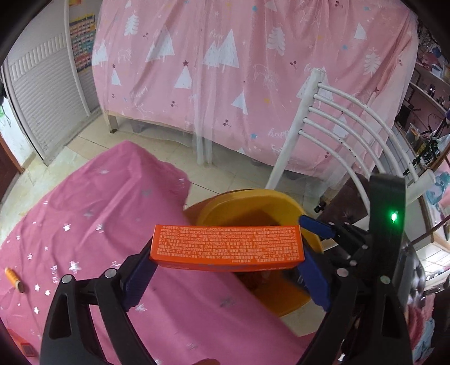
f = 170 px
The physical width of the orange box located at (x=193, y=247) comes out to 2.6cm.
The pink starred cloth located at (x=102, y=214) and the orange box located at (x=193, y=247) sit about 12.4cm from each other.
